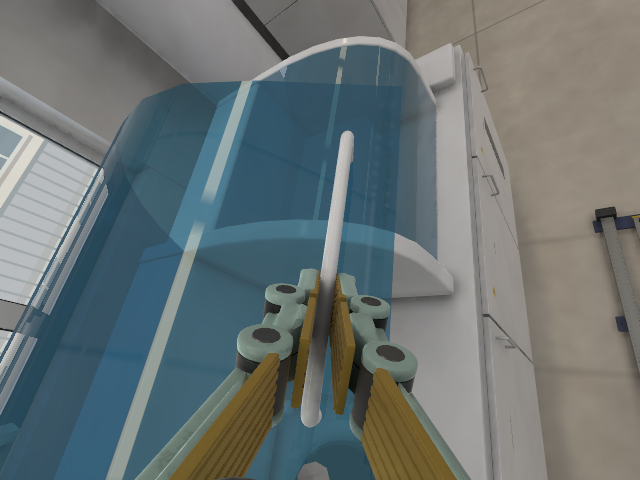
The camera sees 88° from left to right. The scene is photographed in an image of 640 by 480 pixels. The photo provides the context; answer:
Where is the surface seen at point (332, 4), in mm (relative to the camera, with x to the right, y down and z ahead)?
(92, -1726, 2437)

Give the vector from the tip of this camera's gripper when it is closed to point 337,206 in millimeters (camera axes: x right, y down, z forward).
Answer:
(9, -64, 26)

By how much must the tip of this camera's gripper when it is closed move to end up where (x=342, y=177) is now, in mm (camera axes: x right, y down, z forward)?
(13, -86, 36)

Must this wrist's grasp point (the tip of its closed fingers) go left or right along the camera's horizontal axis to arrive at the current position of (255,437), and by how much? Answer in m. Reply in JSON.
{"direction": "left", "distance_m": 0.024}

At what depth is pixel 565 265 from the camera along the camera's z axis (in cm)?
154.2

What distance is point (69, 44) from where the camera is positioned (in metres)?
1.72

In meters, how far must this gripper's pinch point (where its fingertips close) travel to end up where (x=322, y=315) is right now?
0.007

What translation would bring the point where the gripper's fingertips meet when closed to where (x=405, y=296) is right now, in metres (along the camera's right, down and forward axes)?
(0.240, 0.119, 0.741)

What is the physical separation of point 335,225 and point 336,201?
0.062 ft

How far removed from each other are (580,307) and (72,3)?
290.8cm

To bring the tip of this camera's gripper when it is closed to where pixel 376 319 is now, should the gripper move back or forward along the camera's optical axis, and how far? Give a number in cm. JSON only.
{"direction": "back", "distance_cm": 3.4}

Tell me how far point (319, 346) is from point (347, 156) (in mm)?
137

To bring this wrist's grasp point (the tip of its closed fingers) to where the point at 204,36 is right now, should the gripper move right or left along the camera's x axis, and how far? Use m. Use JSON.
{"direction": "left", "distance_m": 0.587}

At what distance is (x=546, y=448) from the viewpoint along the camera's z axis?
4.326 feet

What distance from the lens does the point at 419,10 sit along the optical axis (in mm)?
3087

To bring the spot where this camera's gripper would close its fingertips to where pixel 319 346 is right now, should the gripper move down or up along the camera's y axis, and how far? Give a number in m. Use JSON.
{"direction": "down", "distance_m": 0.019}

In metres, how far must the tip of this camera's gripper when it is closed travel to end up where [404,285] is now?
0.70

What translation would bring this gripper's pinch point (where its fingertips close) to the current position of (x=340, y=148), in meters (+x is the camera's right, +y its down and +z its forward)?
(0.013, -0.110, 0.050)

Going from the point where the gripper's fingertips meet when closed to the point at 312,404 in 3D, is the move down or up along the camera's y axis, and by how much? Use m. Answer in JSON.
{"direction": "down", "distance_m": 0.046}
